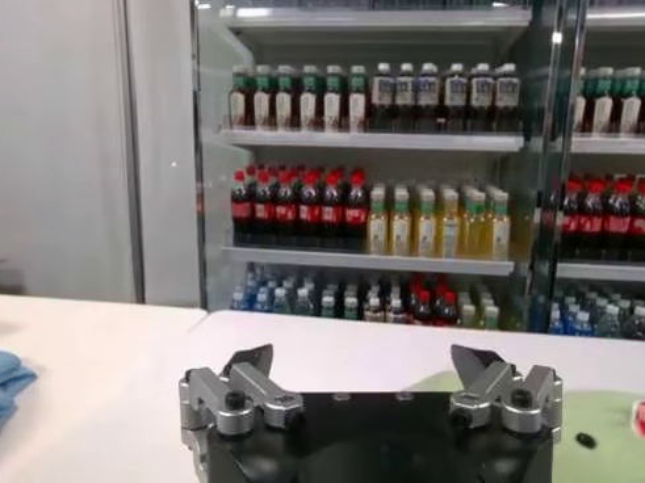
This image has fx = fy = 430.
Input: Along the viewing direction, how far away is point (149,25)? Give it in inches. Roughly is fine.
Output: 73 in
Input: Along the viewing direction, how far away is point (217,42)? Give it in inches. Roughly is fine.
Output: 52 in
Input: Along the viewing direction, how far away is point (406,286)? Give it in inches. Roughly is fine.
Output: 58 in
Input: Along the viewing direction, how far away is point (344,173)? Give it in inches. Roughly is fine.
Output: 61 in
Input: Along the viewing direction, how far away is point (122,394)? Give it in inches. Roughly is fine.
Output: 17 in
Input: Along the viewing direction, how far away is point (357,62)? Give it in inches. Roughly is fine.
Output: 60 in
